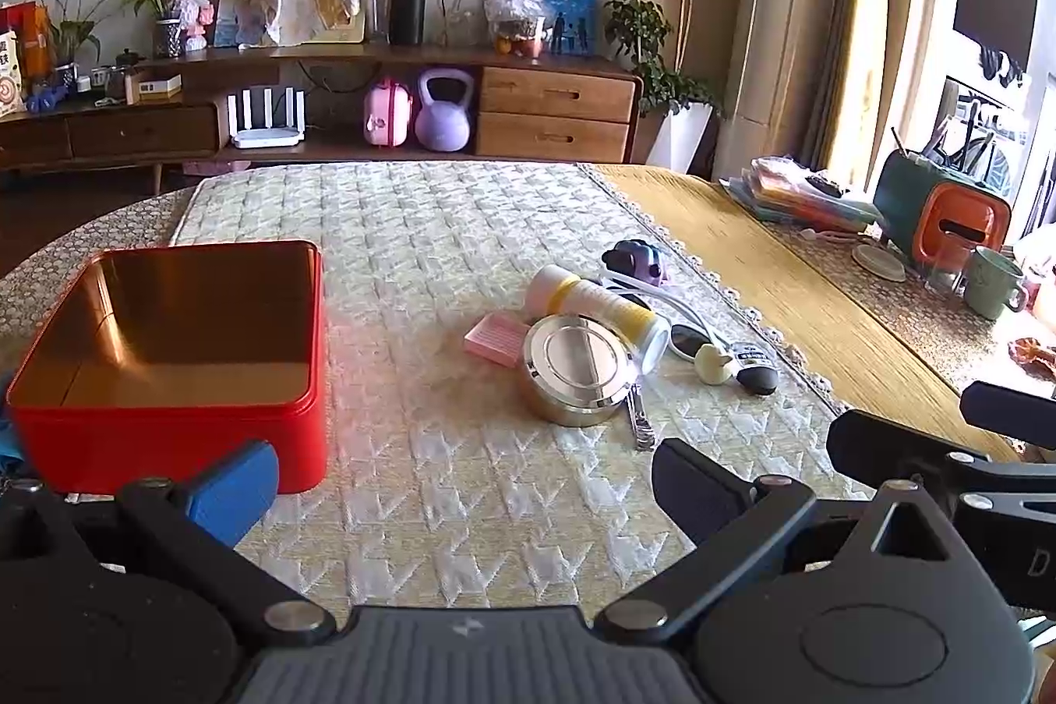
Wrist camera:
> Please estimate how far the round metal lid at (578, 363) lies from the red tin box at (150, 370).
29.0 cm
> Could you tell me whether the round metal lid would fit into a gap 3.9 cm wide? (Y/N)
N
> If I'm looking through this camera, how far away is the red tin box at (150, 370)?
36.3 cm
